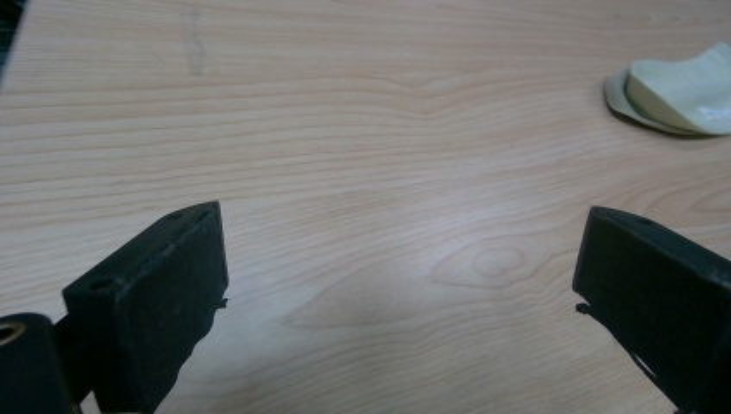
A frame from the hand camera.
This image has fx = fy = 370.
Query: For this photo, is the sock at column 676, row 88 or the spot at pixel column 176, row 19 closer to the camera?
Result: The spot at pixel column 176, row 19 is the nearer one.
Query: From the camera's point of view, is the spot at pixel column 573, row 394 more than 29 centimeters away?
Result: no
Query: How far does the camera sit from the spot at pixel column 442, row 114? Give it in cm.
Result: The camera is 20.9 centimeters from the spot at pixel column 442, row 114.
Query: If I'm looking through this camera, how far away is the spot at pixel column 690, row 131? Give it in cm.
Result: Approximately 24.3 centimeters.
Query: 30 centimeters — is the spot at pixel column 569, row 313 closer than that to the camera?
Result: yes
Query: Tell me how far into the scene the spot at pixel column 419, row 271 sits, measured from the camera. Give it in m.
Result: Estimated at 0.142 meters.
